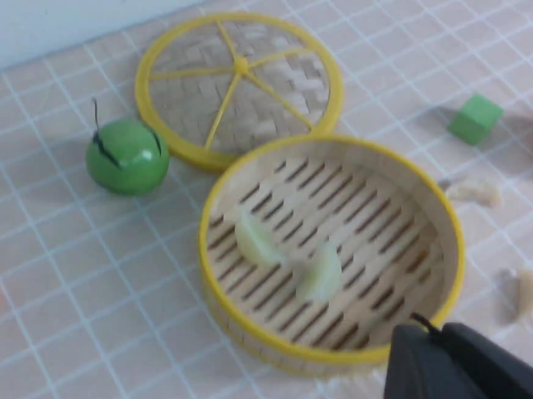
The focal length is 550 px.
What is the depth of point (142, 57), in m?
0.63
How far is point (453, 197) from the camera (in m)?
0.55
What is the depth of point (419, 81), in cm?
61.7
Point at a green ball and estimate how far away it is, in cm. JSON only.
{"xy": [126, 157], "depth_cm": 48.9}
